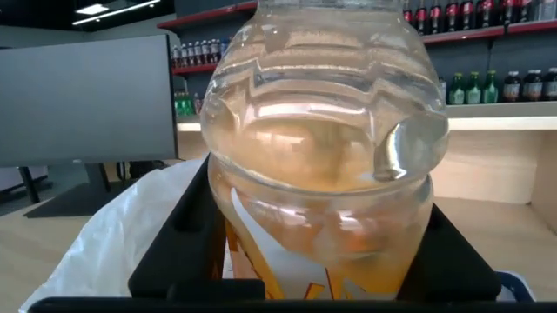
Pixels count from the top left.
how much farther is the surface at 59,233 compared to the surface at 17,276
140 mm

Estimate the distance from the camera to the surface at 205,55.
2052 mm

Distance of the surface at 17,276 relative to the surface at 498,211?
824 mm

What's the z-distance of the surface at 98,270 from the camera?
222 mm

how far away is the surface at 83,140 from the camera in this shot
639 mm

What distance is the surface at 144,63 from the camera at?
609 mm

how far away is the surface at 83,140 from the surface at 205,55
1579 mm

